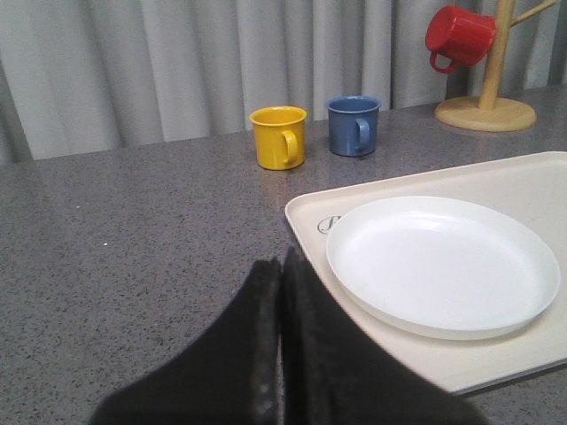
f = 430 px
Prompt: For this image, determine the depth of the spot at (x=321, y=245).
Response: Looks like 424 mm.

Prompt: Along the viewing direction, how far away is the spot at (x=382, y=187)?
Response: 511 mm or so.

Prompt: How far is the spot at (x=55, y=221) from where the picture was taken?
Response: That's 499 mm.

